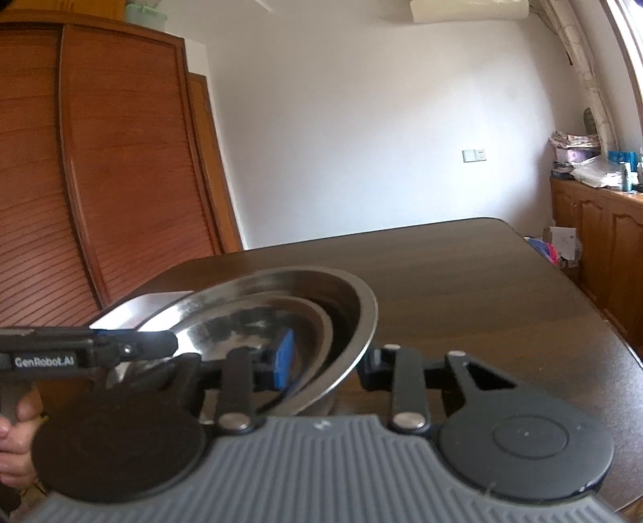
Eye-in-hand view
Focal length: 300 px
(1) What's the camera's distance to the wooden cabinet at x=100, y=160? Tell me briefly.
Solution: The range from the camera to the wooden cabinet at x=100, y=160 is 30.3 in.
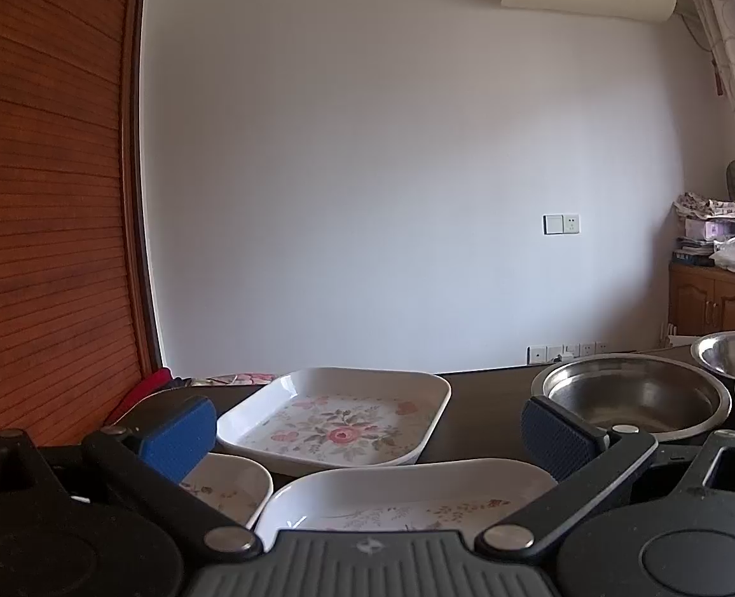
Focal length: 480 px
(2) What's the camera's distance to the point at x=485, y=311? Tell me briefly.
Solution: The range from the camera to the point at x=485, y=311 is 77.3 in.
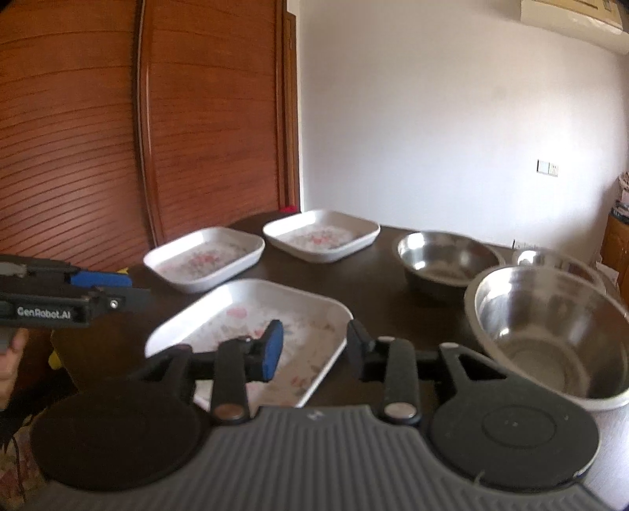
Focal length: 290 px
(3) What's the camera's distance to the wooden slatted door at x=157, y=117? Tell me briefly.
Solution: The range from the camera to the wooden slatted door at x=157, y=117 is 26.8 in.
